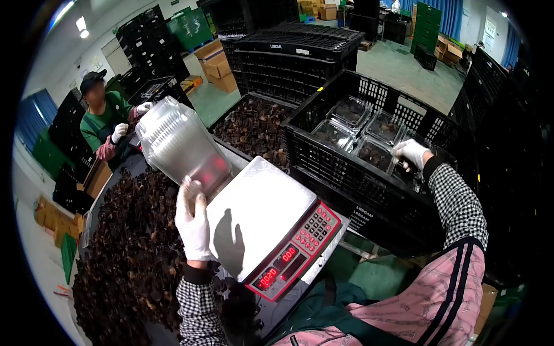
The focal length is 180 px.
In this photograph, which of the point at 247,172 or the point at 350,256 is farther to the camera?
the point at 350,256

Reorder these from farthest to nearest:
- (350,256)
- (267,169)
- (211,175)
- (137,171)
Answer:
(350,256) → (137,171) → (211,175) → (267,169)

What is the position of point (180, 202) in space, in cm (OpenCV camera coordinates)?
(-17.9, 5.5, 29.4)

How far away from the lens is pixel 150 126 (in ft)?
1.513

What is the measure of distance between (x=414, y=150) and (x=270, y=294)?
527 millimetres

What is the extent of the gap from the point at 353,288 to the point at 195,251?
1.406ft

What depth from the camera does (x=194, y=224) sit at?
28.5 centimetres

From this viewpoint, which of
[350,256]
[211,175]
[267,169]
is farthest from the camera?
[350,256]

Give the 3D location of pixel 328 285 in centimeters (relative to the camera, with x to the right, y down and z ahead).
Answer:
(15.0, 33.6, 43.5)

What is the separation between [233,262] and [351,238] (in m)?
1.163

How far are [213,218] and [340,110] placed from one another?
1.867 ft

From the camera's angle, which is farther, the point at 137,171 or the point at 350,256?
the point at 350,256

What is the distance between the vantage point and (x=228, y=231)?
16.78 inches

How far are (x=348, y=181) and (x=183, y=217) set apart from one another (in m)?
0.404

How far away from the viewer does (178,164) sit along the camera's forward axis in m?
0.467

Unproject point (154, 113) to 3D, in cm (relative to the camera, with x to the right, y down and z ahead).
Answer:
(-42.2, -20.1, 47.8)

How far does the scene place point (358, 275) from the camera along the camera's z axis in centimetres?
96.7

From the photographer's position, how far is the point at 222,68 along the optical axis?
186.3cm

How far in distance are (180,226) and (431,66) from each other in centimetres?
359.2

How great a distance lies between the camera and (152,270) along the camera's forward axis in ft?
1.381

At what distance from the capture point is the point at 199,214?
0.300 metres

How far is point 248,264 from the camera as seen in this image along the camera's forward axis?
374 millimetres
